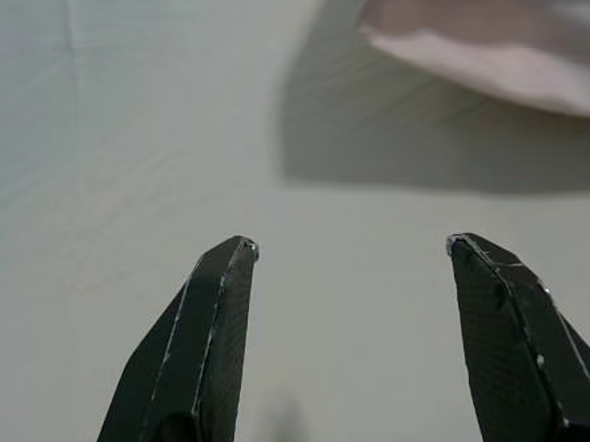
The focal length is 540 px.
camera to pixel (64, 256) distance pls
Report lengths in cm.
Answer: 30.0 cm, roughly.
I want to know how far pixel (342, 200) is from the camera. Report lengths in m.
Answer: That's 0.284 m.
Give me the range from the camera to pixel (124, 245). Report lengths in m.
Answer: Roughly 0.297 m.
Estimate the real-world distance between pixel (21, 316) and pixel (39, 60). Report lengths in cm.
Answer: Around 25.0 cm, point to point.
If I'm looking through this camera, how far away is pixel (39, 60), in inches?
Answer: About 17.4 in from the camera.
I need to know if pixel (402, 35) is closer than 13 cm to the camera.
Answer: Nope.
